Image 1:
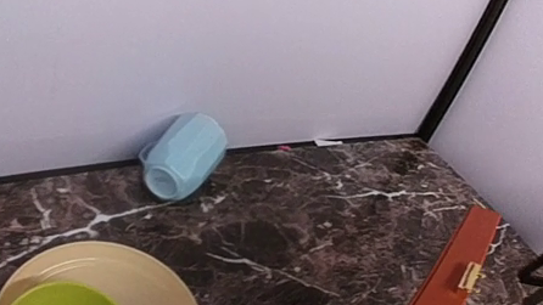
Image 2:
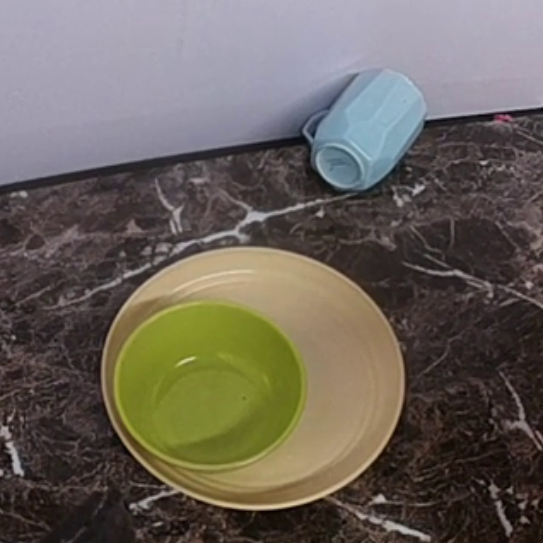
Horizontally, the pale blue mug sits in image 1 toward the left.
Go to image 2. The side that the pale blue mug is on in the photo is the right.
